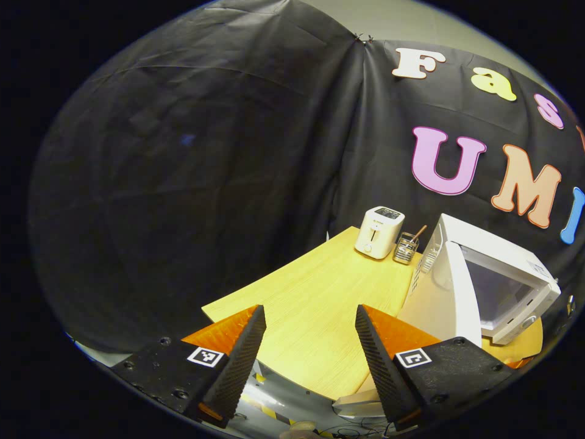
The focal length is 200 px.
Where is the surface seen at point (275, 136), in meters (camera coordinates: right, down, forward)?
(-0.060, -0.303, 0.579)

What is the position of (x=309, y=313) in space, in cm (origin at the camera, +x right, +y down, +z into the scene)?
(3.2, 22.5, 36.9)

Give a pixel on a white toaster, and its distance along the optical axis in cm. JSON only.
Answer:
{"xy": [379, 231], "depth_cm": 58.2}

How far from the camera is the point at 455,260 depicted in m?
0.210

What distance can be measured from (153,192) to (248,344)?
0.443 m

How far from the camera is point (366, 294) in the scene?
43.8cm

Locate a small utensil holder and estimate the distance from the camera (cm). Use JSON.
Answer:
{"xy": [407, 247], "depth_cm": 59.1}

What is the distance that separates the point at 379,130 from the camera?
73.7 cm

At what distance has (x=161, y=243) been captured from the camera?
42.1 centimetres

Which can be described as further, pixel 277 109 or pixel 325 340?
pixel 277 109

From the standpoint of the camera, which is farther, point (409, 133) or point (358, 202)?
point (358, 202)

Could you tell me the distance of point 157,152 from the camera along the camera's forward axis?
35.0cm

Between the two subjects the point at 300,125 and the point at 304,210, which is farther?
the point at 304,210

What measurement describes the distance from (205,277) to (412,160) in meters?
0.941

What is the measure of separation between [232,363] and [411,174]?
2.887 feet

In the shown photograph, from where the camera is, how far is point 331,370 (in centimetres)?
23.0

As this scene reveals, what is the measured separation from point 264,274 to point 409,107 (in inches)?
40.65

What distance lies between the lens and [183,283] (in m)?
0.497

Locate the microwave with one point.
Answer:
(490,280)

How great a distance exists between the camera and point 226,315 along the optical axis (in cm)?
32.9
